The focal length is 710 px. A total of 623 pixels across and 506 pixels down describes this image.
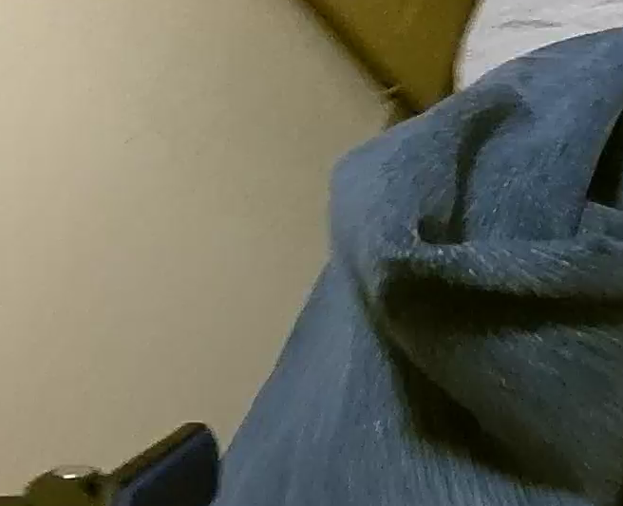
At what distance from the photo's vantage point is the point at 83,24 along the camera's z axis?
47.50 inches

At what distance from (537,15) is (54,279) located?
0.800 metres

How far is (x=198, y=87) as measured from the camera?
53.80 inches

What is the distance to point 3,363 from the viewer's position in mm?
979

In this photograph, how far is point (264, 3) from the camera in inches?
60.67

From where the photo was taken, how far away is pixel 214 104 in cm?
138.2

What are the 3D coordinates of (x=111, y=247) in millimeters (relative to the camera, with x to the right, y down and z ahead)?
(-337, -12, 1157)

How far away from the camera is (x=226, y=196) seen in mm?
1351

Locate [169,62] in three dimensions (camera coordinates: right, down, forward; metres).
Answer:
(-0.284, -0.366, 1.328)

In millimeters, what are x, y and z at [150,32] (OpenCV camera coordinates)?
(-323, -421, 1306)

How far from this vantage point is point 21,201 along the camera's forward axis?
106.0 centimetres

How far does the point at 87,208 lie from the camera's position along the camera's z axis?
114.1cm

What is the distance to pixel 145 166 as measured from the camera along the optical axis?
48.81 inches
